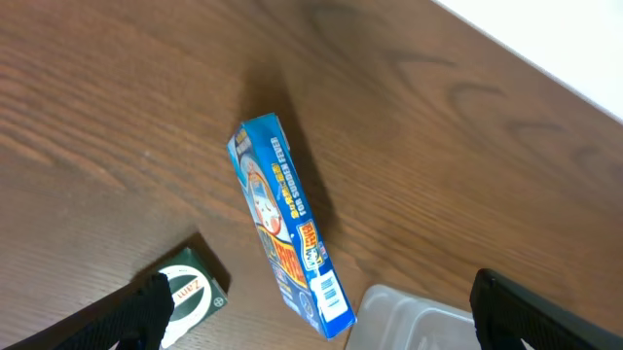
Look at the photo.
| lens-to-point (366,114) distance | 14.1 inches |
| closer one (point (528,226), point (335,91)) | Point (335,91) |
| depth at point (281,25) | 13.2 inches |
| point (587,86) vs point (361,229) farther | Point (587,86) |
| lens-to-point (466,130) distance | 15.7 inches |
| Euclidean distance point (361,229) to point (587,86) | 14.7 inches |
